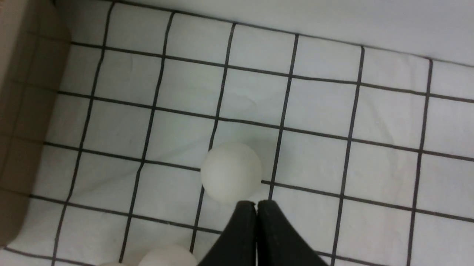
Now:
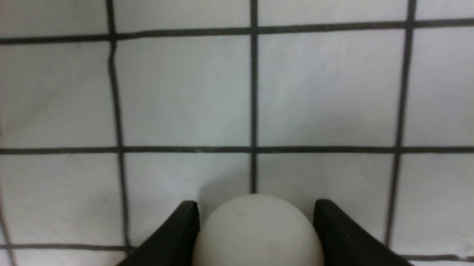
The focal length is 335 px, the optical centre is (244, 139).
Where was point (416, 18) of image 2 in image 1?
[275, 182]
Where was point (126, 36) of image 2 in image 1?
[150, 162]
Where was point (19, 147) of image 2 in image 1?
[80, 203]
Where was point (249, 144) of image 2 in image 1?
[193, 223]
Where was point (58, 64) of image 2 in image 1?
[114, 168]
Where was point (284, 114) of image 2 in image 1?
[212, 212]
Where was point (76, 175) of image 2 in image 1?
[104, 223]
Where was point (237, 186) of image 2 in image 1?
[182, 244]
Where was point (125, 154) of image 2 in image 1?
[132, 217]
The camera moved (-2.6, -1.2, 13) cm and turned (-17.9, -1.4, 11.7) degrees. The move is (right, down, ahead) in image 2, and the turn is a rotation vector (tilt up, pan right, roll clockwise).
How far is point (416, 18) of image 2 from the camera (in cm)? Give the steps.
In image 1: (275, 182)
Lens distortion: small
Corrected for the turn = (275, 182) rotated by (17.9, 1.4, -11.7) degrees = (281, 69)
Shift in x = 281 - 416 = -135 px
Pixels from centre = 281 - 244 = 37 px
Depth = (focal length × move right - pixels from centre × move ahead) / shift = (335 × (-2.6) - 37 × 13) / (-135) = (-871 - 481) / (-135) = -1352 / (-135) = 10.0 cm
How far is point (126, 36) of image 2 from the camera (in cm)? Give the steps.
In image 1: (150, 162)
Lens distortion: small
Corrected for the turn = (150, 162) rotated by (17.9, 1.4, -11.7) degrees = (153, 75)
Shift in y = 75 - 36 = 39 px
Pixels from centre = 75 - 139 = -64 px
Depth = (focal length × move down - pixels from centre × move ahead) / shift = (335 × (-1.2) - (-64) × 13) / 39 = (-402 - (-832)) / 39 = 430 / 39 = 11.0 cm
